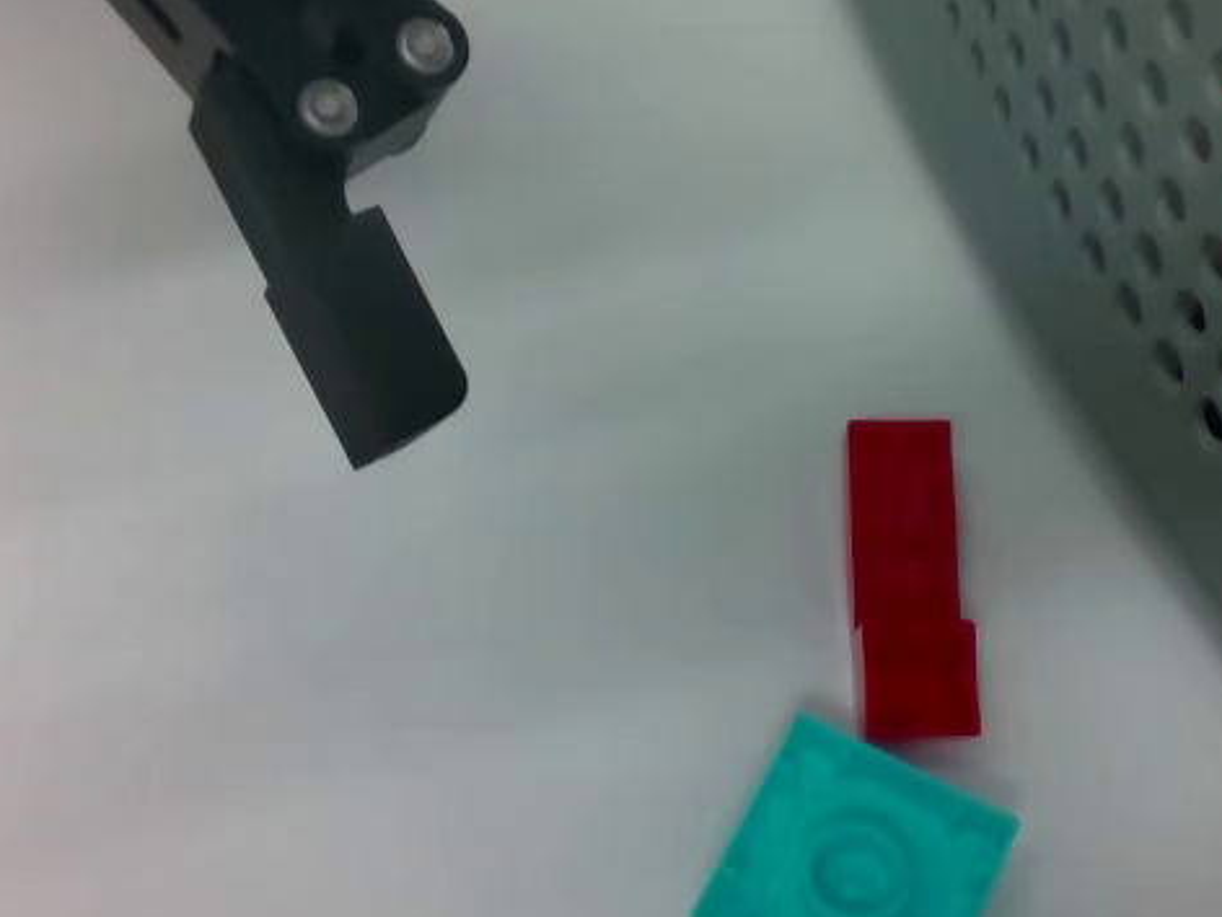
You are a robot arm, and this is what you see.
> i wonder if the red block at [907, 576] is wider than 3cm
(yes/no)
No.
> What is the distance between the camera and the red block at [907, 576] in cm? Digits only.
22.1
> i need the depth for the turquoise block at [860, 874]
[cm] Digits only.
19.8
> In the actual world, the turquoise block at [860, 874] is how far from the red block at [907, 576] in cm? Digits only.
4.3
